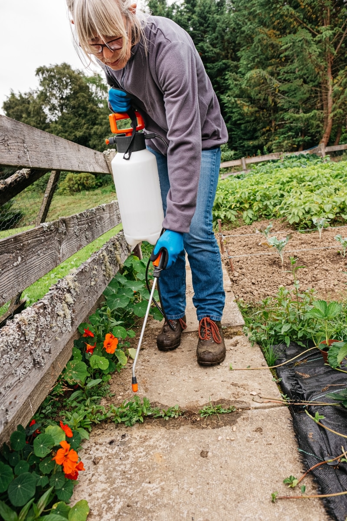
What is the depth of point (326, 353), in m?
1.517
